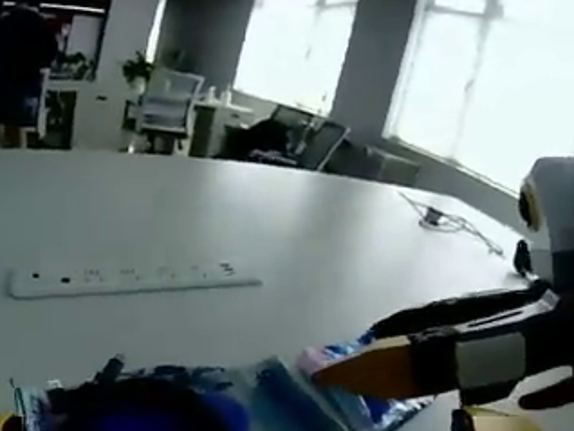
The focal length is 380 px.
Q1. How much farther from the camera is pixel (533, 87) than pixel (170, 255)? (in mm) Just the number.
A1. 1454

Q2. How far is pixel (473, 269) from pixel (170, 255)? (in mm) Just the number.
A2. 663

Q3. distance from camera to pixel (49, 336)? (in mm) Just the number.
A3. 260

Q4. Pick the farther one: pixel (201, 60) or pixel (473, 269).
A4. pixel (201, 60)

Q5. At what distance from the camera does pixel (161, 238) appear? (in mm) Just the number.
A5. 492

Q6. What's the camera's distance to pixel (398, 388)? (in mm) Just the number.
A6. 162

